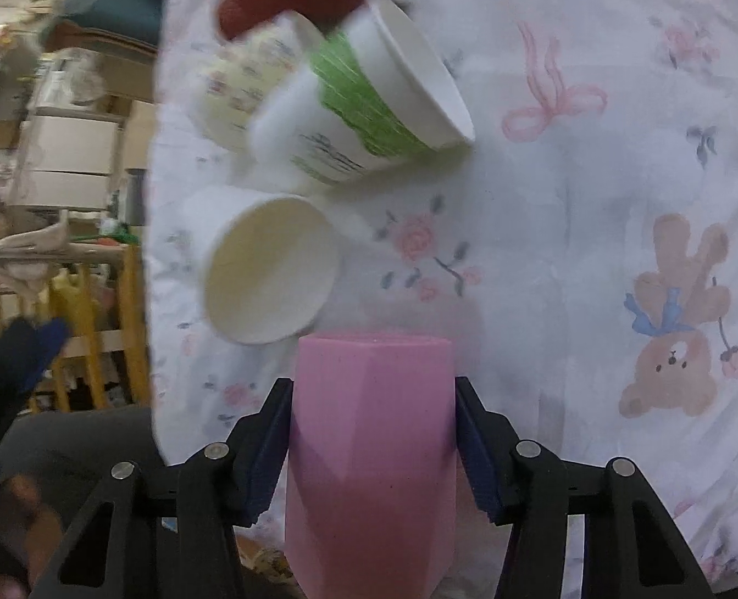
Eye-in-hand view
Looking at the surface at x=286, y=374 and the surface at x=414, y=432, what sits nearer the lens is the surface at x=414, y=432.
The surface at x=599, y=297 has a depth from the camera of 0.11 meters.
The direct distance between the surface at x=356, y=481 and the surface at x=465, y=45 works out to 0.19 meters.
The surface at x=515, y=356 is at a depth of 0.13 meters.
